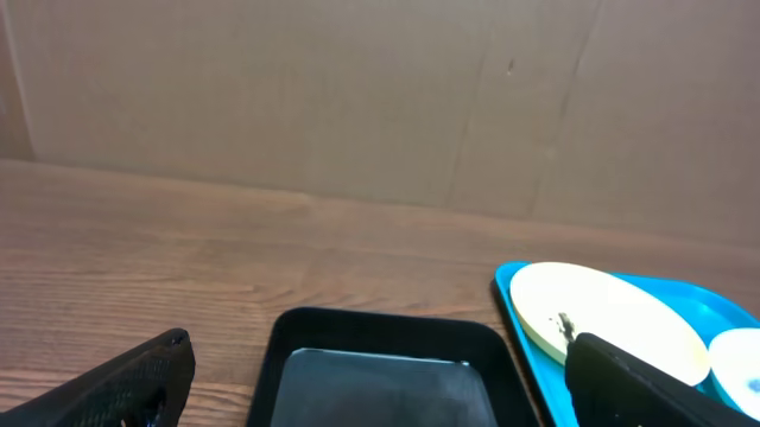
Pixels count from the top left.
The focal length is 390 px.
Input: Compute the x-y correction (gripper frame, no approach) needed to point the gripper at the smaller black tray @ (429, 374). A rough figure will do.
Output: 4 cm to the right, 19 cm down.
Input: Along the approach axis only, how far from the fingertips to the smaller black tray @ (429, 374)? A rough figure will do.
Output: 16 cm.
